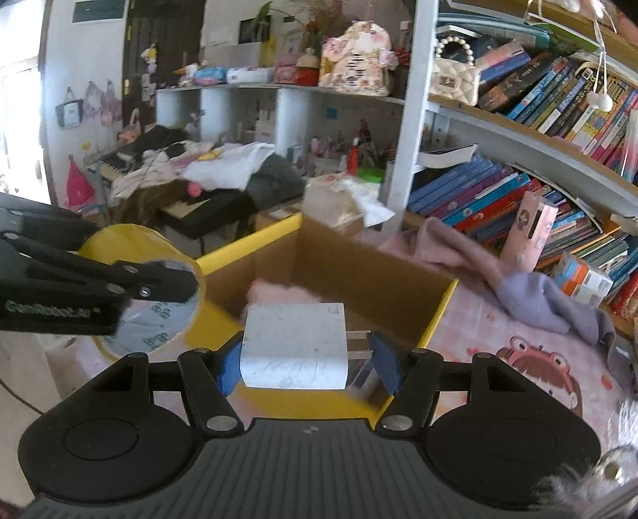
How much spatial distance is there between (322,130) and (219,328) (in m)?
0.886

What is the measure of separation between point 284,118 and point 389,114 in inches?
12.67

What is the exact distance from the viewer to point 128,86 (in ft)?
5.612

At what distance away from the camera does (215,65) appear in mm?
1112

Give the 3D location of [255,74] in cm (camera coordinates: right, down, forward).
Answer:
(-17.3, -62.8, 82.3)

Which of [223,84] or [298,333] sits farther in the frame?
[223,84]

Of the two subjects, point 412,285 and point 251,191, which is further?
point 251,191

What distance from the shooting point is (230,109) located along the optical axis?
107.1cm

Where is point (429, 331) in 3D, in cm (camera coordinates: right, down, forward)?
(10.9, 5.9, 24.7)

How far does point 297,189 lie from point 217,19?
3.654ft

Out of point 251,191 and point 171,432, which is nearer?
point 171,432

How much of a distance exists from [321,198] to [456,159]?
1.008 ft

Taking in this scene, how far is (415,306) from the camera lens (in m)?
0.362

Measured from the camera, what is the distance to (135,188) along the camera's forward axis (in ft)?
2.272

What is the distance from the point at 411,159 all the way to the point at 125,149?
3.958 feet

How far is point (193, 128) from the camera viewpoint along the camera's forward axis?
3.424 feet

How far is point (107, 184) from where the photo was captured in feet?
2.826

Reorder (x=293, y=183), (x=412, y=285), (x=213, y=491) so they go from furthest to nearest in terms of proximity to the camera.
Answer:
(x=293, y=183) → (x=412, y=285) → (x=213, y=491)

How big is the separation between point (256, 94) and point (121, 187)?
691 mm

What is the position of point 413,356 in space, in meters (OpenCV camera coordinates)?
(0.035, 0.030, 0.093)

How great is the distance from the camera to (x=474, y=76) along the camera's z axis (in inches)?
16.80

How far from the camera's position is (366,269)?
1.280 feet

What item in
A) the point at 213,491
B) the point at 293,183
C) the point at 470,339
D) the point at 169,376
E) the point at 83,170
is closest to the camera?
the point at 213,491
